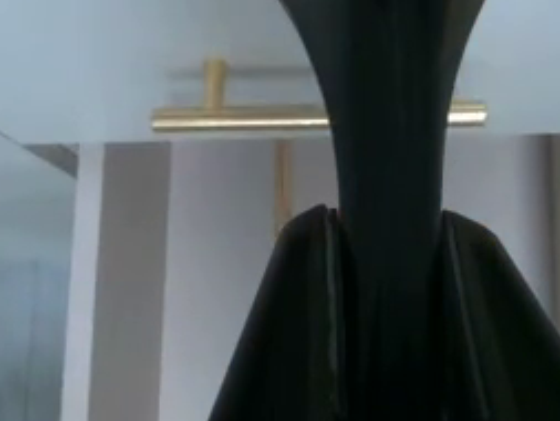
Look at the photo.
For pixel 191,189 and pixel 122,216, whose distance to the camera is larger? Pixel 191,189.
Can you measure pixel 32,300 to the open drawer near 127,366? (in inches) 22.6 inches.
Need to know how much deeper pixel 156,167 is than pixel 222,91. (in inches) 9.2 inches.
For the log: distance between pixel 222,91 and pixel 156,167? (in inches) 9.6 inches.
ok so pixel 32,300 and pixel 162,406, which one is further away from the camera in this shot Pixel 32,300.
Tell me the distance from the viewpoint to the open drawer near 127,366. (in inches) 20.0 inches.
